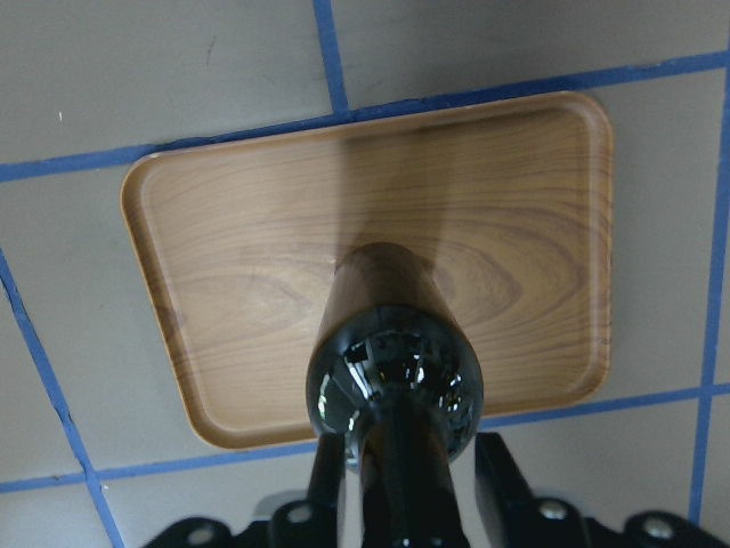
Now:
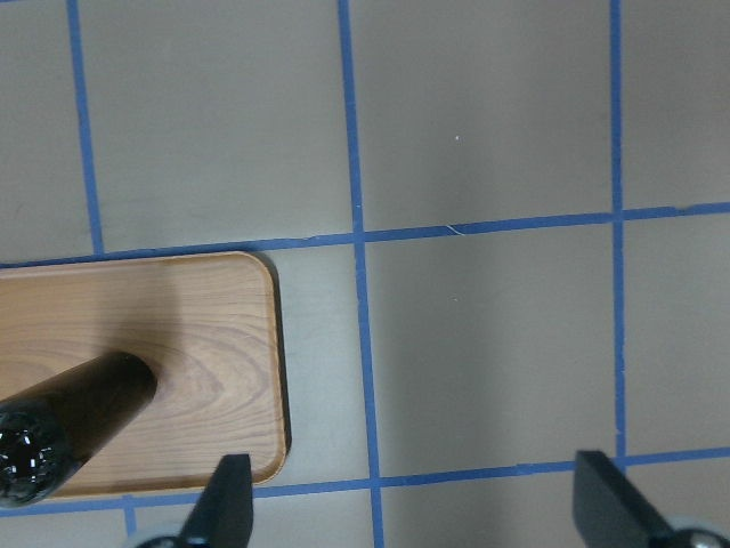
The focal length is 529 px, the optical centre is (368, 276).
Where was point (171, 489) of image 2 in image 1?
hidden
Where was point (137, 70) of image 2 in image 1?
out of view
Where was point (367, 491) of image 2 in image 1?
[695, 402]
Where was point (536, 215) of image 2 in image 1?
out of view
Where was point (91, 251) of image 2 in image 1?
[330, 109]
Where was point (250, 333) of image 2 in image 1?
[563, 214]
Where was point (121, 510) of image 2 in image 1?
hidden
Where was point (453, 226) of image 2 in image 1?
out of view
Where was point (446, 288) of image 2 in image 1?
out of view
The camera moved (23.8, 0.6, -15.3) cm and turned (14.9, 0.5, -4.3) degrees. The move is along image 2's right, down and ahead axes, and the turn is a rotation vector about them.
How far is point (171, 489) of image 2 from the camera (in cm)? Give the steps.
In image 1: hidden, so can't triangulate
Estimated depth ≈ 51.9 cm
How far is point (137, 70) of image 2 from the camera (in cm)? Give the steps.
In image 1: out of view, so can't triangulate
Estimated depth ≈ 48.2 cm
